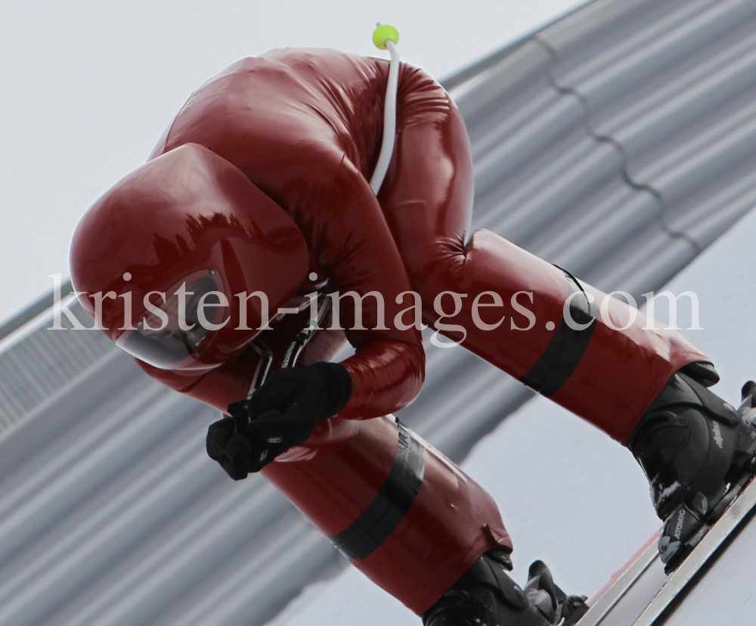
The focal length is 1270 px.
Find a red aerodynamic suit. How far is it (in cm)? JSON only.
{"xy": [395, 258], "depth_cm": 195.7}
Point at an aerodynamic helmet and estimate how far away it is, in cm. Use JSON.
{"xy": [186, 259], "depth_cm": 178.8}
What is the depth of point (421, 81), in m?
2.240
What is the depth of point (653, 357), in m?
2.118
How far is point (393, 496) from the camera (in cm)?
217.7
